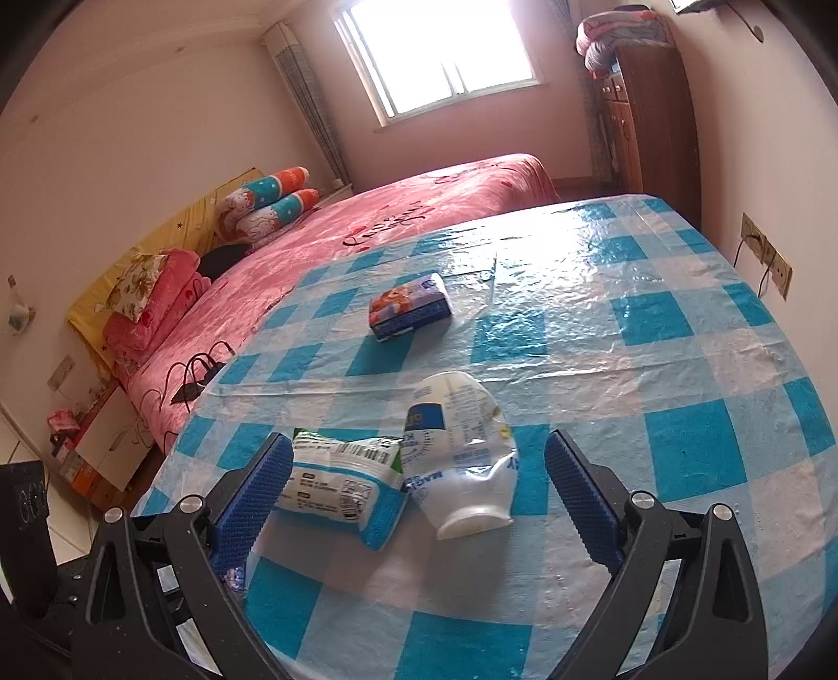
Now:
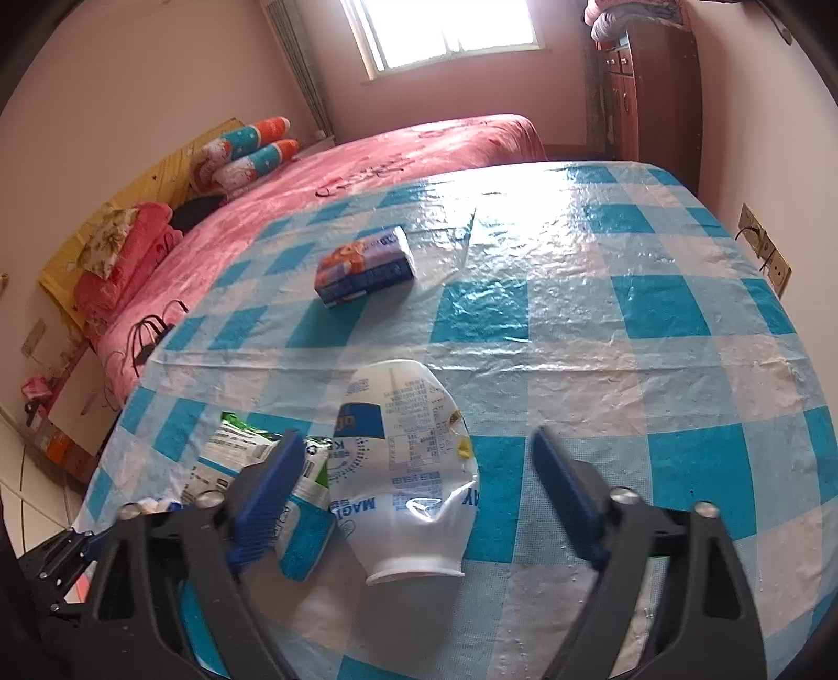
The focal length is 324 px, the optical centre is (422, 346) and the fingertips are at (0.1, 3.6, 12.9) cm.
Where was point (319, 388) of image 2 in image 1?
[381, 404]
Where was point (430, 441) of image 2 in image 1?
[479, 429]
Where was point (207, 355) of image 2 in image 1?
[266, 386]
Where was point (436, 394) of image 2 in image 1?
[481, 394]
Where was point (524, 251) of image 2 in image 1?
[540, 286]
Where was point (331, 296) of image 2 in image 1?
[383, 332]
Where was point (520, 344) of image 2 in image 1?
[541, 358]
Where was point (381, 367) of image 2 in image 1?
[438, 377]
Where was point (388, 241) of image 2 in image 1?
[428, 285]
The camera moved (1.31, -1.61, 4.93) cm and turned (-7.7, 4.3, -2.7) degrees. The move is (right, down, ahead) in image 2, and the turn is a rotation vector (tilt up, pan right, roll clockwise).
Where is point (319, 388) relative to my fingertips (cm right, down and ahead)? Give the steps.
Match in image 1: (381, 404)
Lens distortion: too large to triangulate
Depth by eye ~ 18.8 cm
Right of the camera ~ -6.2 cm
Down from the camera ~ 2.6 cm
From the fingertips = (right, down, depth) - fingertips = (-6.2, 2.6, 18.8) - (0.1, 3.6, 12.9) = (-6.3, -1.0, 5.9) cm
Between the fingers? no
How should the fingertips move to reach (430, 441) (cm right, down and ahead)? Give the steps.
Match in image 1: (479, 429)
Lens distortion: small
With the camera's turn undone = (479, 429) rotated by (7.7, -4.3, 2.7) degrees = (450, 385)
Disparity in y = 385 - 441 = -56 px
Pixels from centre = 385 - 346 = 39 px
Depth = (focal length * move down - pixels from centre * move ahead) / disparity = (324 * (-1.61) - 39 * 4.93) / (-56) = (-521.64 - 192.27) / (-56) = -713.91 / (-56) = 12.7 cm
Right of the camera ~ 0.4 cm
Down from the camera ~ 3.9 cm
From the fingertips = (right, down, depth) - fingertips = (0.4, 3.9, 12.7) - (0.1, 3.6, 12.9) = (0.3, 0.3, -0.2) cm
Between the fingers? yes
